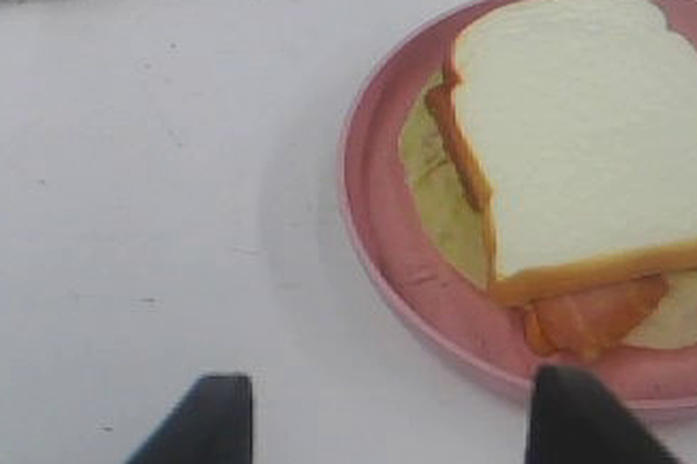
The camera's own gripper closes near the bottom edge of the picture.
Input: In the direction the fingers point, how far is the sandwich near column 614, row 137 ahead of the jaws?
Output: 27.3 centimetres
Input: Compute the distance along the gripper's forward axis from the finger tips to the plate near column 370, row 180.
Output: 30.4 centimetres
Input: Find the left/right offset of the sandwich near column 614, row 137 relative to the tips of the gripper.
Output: 9.0 centimetres right
